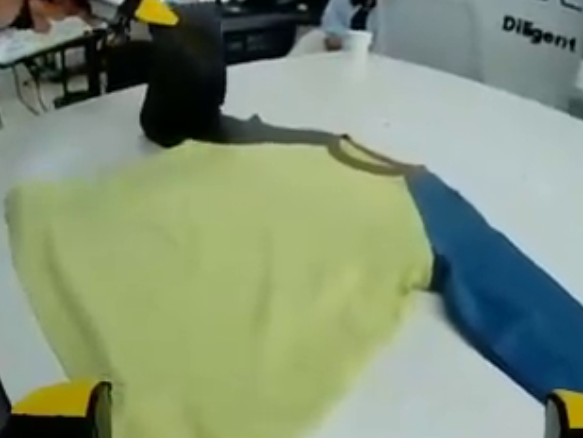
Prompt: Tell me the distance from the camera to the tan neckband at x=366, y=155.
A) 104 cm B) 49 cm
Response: B)

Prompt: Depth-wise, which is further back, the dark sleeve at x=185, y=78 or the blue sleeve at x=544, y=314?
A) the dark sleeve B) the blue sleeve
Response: A)

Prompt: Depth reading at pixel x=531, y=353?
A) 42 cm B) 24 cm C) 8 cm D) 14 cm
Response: B)

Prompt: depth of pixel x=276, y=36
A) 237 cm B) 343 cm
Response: A)

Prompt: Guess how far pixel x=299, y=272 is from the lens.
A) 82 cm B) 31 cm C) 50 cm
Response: B)

